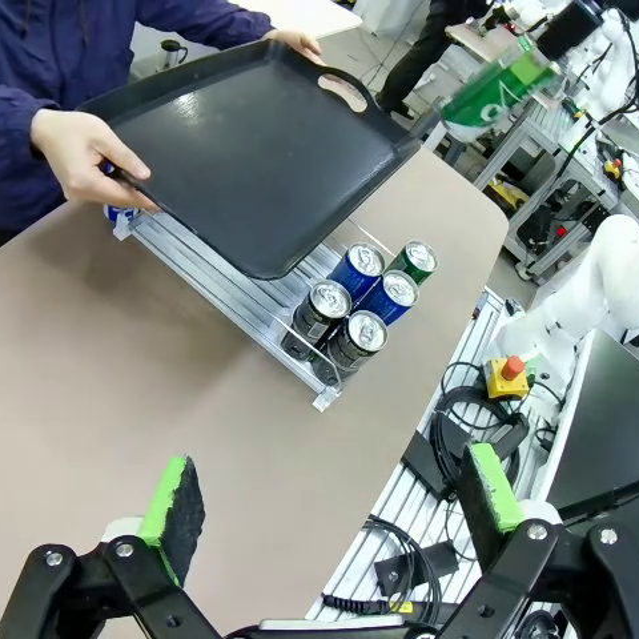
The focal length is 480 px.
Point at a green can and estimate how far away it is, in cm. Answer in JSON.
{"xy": [417, 260], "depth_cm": 61.3}
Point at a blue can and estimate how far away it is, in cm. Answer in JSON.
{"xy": [393, 296], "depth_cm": 56.9}
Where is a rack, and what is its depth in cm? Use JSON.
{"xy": [260, 305], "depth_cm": 65.9}
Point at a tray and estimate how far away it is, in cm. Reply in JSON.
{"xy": [262, 143], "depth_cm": 58.3}
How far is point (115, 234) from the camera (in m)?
0.637
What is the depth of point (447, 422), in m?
0.852
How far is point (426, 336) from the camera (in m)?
0.751
